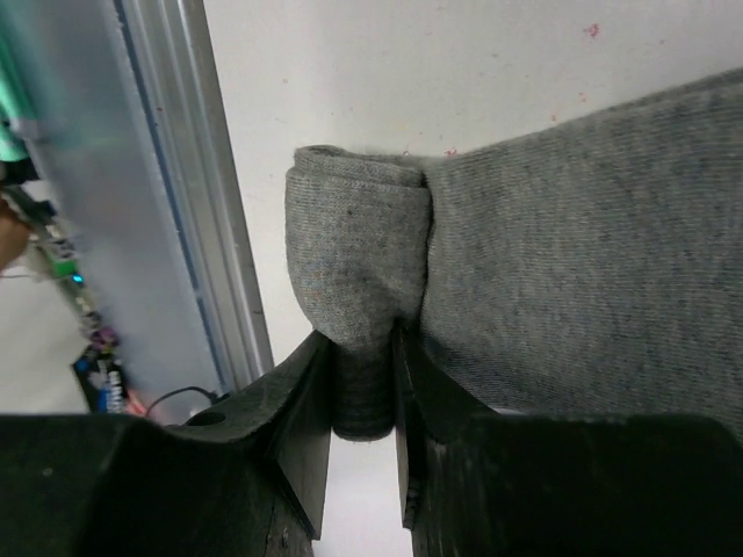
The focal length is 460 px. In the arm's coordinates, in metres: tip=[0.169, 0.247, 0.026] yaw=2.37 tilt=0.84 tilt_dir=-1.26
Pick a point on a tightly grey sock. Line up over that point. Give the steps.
Tightly grey sock: pixel (582, 252)
Spot straight below the gripper: (402, 310)
Offset right in the image ~ 0.056 m
Offset up in the image ~ 0.044 m
Image right, in the arm's axes = (cos(yaw), sin(yaw)) = (cos(2.37), sin(2.37)) = (-0.717, 0.697)
Image up, in the arm's axes = (-sin(yaw), cos(yaw)) = (-0.697, -0.717)
Move = offset right * image right + offset up * image up = 0.056 * (-0.717, 0.697) + 0.044 * (-0.697, -0.717) = (-0.071, 0.007) m
New position = tip + move = (0.169, 0.247) + (-0.071, 0.007) = (0.098, 0.254) m
Distance to move = sqrt((-0.071)**2 + 0.007**2) = 0.071 m
Already lined up (within 0.02 m)? 0.071 >= 0.02, so no
